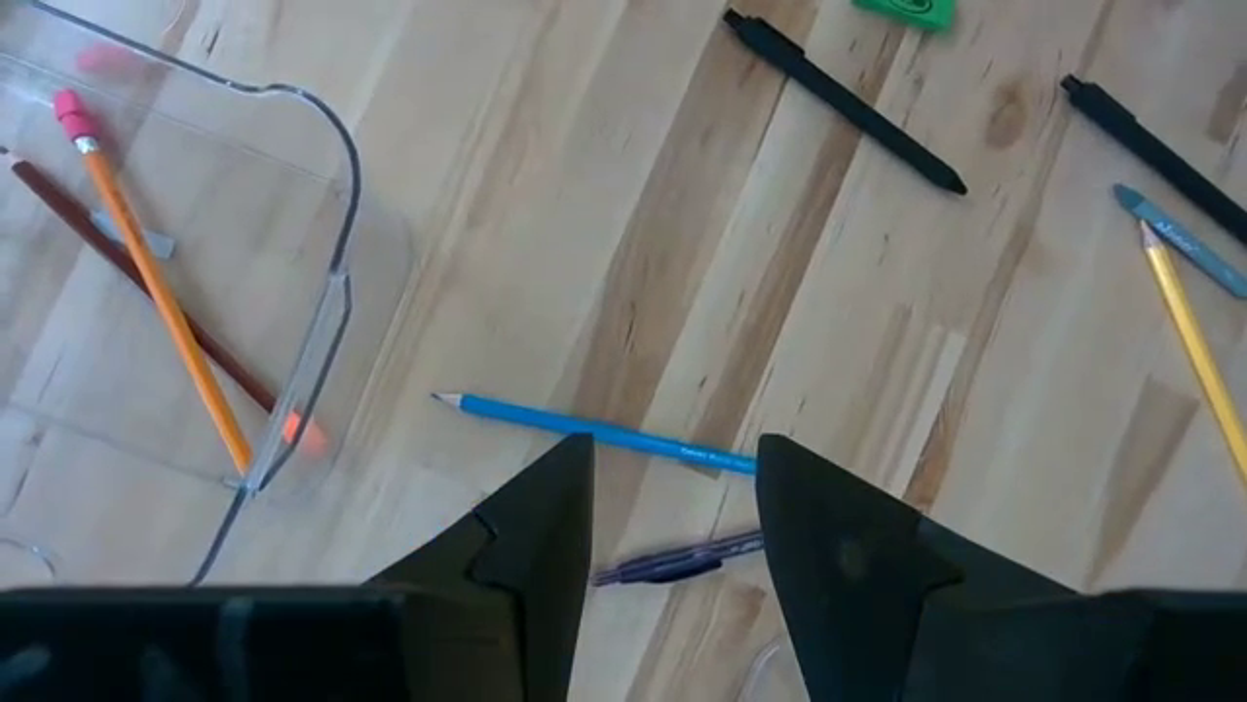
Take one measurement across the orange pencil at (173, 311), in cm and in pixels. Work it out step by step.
Real size ≈ 18.7 cm
Edge pixels: (61, 91), (249, 459)
Size in pixels = √((249 - 61)² + (459 - 91)²) = 413 px
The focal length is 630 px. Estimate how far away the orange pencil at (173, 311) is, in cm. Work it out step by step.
Distance from the camera = focal length · real size / size in pixels = 630 · 18.7 / 413 = 28.5 cm
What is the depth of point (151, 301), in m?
0.290
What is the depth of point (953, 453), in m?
0.313
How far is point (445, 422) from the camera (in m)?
0.298
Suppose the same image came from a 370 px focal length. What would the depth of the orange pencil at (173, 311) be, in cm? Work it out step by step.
Distance from the camera = focal length · real size / size in pixels = 370 · 18.7 / 413 = 16.8 cm
